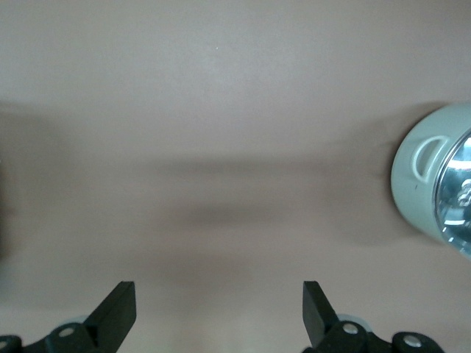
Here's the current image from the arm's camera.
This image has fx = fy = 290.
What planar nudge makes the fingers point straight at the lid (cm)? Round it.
Slide 33 centimetres right and 3 centimetres up.
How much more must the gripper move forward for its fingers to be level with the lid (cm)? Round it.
About 25 centimetres, forward only.
